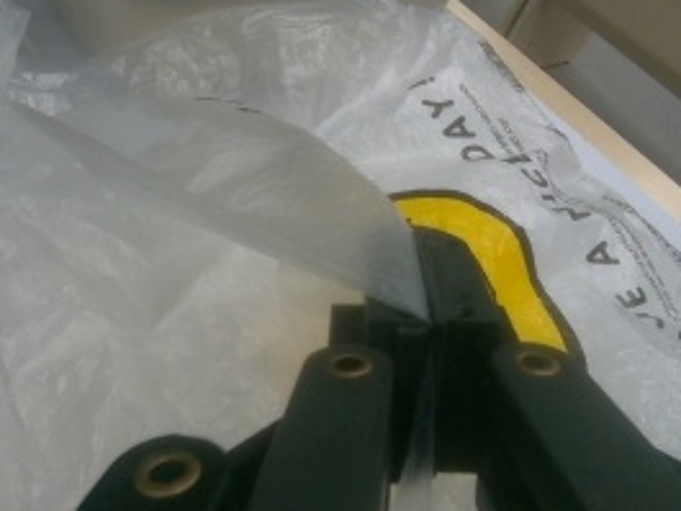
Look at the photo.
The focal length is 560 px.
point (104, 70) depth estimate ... 10.8 in
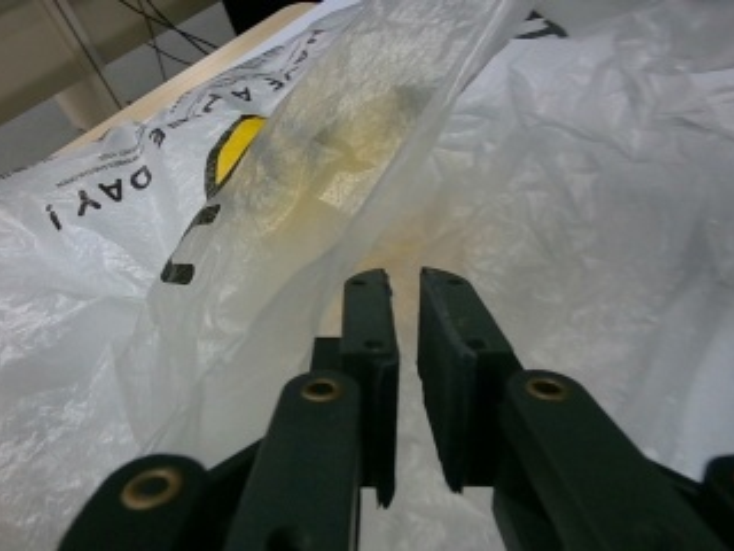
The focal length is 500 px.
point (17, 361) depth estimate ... 7.8 in
